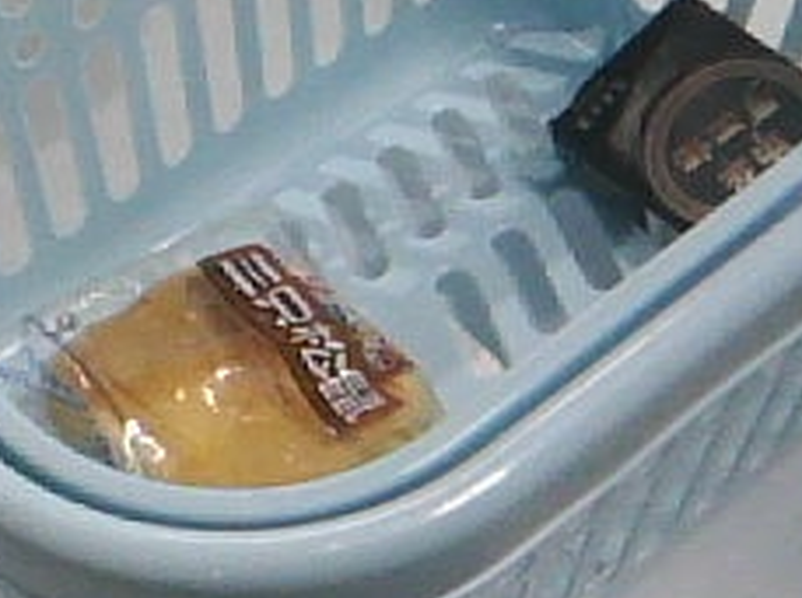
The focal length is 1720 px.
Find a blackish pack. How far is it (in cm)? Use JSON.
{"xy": [705, 113], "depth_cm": 46.2}
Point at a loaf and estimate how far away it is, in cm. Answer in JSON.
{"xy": [239, 372], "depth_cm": 40.2}
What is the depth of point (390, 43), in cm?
50.7
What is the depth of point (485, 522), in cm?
23.0
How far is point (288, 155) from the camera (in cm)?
50.1
